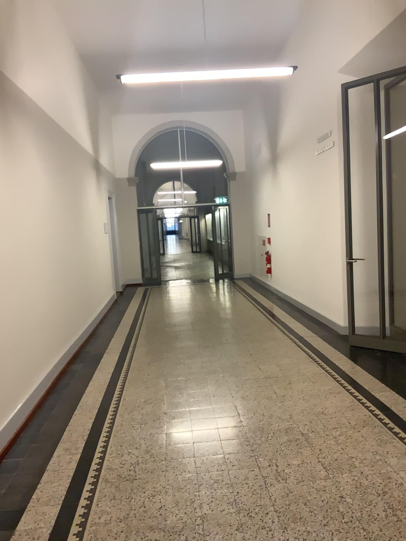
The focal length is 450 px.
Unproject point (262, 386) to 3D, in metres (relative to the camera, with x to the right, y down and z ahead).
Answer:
(0.57, 1.16, 4.27)

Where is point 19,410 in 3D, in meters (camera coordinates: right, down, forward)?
(-1.38, 1.10, 3.41)

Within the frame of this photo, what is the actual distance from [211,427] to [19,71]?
3.77 meters

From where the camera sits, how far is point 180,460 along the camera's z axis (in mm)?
3010

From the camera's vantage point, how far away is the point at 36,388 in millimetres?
4031

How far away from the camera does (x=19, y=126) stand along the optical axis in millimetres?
4082

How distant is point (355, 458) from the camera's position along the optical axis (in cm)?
290

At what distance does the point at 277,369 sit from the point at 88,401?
1914 millimetres

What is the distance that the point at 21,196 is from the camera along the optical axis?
161 inches

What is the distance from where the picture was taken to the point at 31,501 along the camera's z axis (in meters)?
2.65

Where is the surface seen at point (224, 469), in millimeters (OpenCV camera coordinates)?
(141, 1305, 2877)

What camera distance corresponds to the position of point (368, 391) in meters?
3.98

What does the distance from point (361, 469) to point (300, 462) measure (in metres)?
0.37

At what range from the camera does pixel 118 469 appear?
9.67 feet

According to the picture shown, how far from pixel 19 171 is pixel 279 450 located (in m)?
3.19

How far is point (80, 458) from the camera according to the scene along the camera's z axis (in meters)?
3.11
